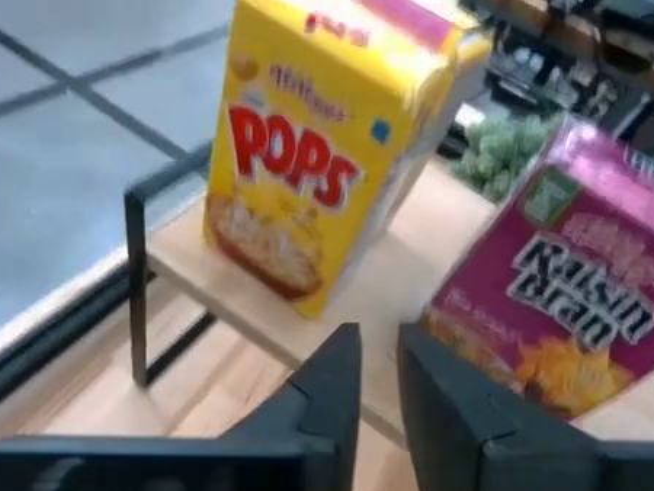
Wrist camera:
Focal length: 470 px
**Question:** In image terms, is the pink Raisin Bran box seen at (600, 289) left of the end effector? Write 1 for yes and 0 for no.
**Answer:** 0

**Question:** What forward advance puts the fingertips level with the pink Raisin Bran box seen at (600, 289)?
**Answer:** ~4.4 cm

